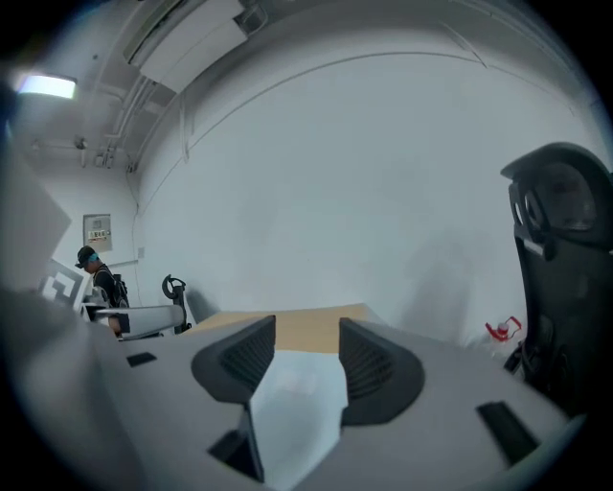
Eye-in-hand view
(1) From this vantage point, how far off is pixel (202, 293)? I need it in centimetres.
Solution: About 100.1 centimetres from the camera.
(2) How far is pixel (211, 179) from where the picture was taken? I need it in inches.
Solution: Estimated at 33.2 inches.
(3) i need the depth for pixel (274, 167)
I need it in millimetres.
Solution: It's about 696 millimetres away.
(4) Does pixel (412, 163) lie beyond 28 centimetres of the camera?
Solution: yes
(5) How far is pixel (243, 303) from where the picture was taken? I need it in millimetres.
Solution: Pixel (243, 303) sits about 857 millimetres away.
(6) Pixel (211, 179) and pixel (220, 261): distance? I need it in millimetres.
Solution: Just about 567 millimetres.
